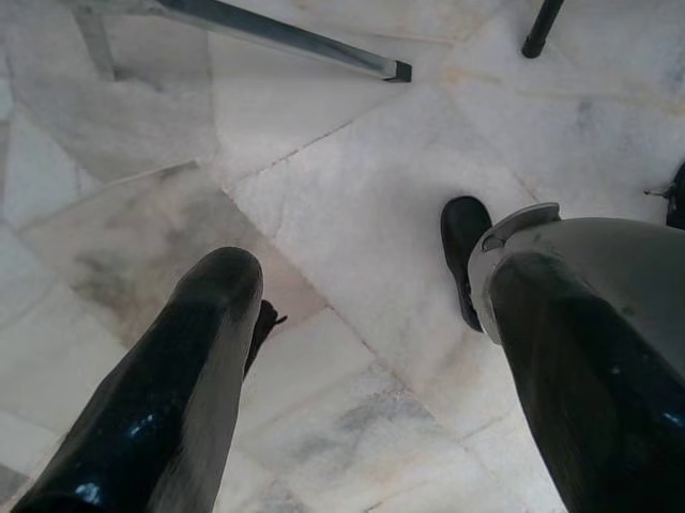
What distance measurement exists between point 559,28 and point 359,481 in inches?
27.94

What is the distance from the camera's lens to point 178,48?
57.5 centimetres

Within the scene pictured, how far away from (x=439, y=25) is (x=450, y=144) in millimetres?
152

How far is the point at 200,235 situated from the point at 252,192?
10.0cm

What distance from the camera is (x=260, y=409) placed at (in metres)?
0.674

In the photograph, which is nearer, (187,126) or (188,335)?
(188,335)

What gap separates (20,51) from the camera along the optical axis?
595 mm

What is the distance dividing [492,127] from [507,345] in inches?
21.19

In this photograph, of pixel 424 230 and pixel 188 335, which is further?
pixel 424 230

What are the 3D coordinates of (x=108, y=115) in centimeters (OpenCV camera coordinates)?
(-33.4, -19.8, 60.1)

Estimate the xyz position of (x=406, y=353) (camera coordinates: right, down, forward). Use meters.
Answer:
(0.089, 0.143, 0.638)

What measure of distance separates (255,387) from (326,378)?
11.3 centimetres

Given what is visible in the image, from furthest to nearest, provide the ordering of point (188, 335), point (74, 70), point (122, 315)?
point (122, 315) > point (74, 70) > point (188, 335)

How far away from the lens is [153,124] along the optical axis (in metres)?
0.599

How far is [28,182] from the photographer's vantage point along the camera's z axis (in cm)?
63.2

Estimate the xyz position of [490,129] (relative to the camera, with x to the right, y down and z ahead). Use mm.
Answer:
(192, -169, 575)

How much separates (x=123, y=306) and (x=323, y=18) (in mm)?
506

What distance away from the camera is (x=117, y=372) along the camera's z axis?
6.1 cm

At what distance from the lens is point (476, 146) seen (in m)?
0.580

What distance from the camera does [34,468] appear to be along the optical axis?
0.741 meters

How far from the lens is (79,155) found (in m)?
0.616

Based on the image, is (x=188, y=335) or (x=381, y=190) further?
(x=381, y=190)

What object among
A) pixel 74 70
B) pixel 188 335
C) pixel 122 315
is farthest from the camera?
pixel 122 315
